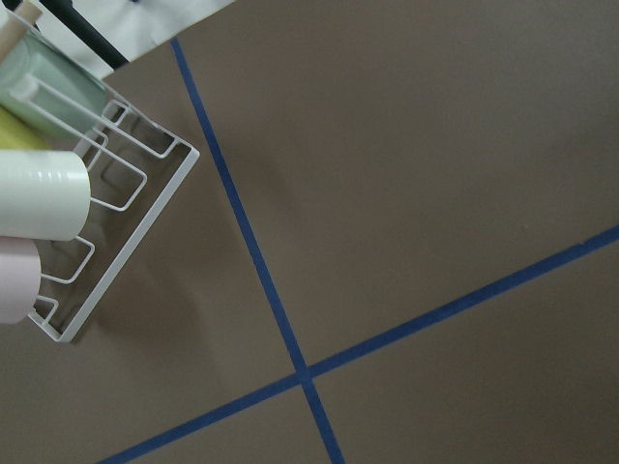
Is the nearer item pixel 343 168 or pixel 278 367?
pixel 278 367

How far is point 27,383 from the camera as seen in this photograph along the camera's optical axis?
430 mm

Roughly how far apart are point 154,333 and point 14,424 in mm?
166

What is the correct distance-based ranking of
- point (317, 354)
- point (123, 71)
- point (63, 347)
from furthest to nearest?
1. point (123, 71)
2. point (63, 347)
3. point (317, 354)

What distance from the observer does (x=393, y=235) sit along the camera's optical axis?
0.372 m

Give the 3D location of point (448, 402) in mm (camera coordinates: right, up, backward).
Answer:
(101, -123, -328)

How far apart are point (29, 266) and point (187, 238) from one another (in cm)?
12.9

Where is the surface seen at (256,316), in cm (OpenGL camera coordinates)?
(-4.6, -7.0, -38.5)

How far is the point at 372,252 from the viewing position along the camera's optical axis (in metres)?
0.372

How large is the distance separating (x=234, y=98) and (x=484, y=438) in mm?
370

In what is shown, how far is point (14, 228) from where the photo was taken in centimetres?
32.9

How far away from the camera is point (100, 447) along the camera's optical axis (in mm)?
393

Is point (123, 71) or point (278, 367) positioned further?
point (123, 71)

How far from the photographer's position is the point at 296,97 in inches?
17.03

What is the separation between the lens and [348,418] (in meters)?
0.344

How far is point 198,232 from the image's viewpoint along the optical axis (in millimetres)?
422

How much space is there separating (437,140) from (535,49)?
0.371 feet

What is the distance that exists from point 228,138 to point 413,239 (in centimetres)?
20.5

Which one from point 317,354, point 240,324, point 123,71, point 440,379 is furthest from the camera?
point 123,71

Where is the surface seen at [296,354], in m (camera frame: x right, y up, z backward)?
(-0.011, -0.098, -0.367)

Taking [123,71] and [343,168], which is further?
[123,71]

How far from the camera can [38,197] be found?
32.8cm

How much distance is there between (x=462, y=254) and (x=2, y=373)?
449mm
